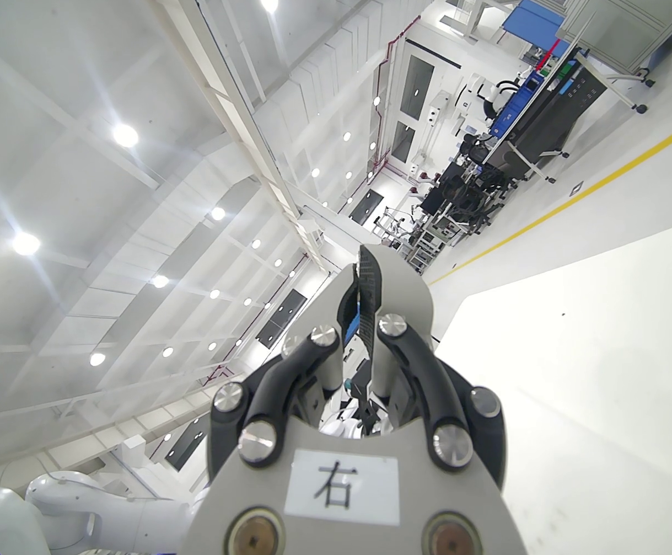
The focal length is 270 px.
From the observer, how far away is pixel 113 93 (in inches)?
89.36

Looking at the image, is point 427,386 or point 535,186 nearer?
point 427,386

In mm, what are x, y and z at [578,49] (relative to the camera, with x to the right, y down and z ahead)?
(1964, -1842, 1759)

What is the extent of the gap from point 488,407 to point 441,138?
7.35 metres

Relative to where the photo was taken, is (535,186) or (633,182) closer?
(633,182)

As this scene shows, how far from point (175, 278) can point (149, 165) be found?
186.6 centimetres

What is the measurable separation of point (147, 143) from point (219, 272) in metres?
2.72

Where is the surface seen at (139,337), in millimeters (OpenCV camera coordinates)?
(-3234, 993, 4372)

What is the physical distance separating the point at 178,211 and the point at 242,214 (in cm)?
145.1

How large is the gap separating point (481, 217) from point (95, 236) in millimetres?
5731

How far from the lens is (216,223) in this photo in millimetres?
4356

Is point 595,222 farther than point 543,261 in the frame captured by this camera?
No

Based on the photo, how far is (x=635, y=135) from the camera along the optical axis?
1.56 meters

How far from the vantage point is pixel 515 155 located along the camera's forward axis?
3435mm

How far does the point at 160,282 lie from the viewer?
3985 millimetres

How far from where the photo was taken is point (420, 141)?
630.5 centimetres

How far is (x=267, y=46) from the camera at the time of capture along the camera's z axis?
306.4 cm

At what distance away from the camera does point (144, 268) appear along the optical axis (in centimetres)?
353.9

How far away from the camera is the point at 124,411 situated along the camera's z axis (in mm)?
4925

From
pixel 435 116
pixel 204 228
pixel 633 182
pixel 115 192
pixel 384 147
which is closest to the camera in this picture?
pixel 633 182

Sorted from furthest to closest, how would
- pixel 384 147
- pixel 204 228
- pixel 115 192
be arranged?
pixel 384 147 → pixel 204 228 → pixel 115 192

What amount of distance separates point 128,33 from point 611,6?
13.132ft

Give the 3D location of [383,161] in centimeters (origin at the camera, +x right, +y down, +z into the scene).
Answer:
(133.6, -314.7, 688.2)
